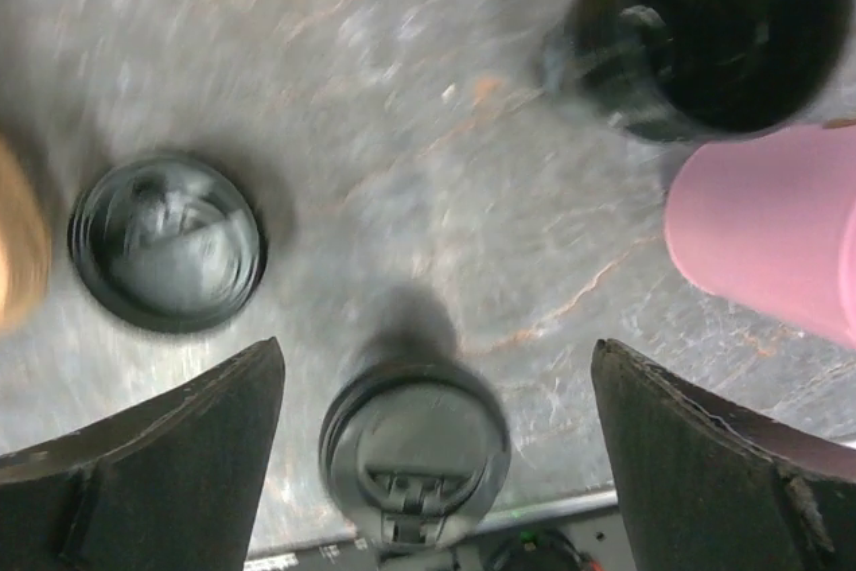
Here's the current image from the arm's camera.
The distance separating the black lid near (166, 237) from the fingertips is 0.206m.
The distance separating the pink cup from the fingertips is 0.206m.
